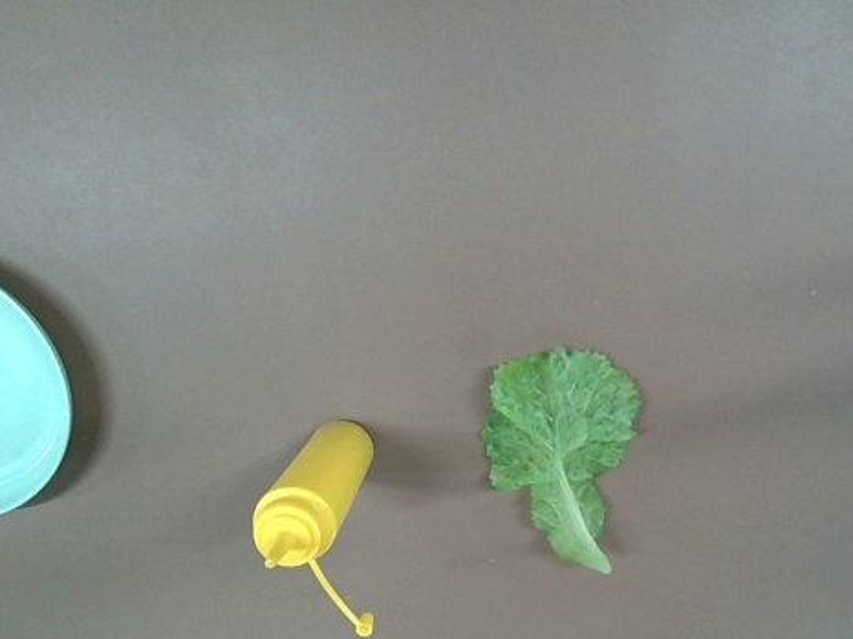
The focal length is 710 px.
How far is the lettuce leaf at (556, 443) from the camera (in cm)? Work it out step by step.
Physical size ≈ 13.9 cm
Endpoints: (540, 530), (574, 350)
Apparent size = √((574 − 540)² + (530 − 350)²) = 183 px
Depth = focal length × physical size ÷ apparent size = 710 × 13.9 ÷ 183 = 53.9 cm
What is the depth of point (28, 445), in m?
0.519
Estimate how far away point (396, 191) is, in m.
0.481
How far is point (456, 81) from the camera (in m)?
0.461
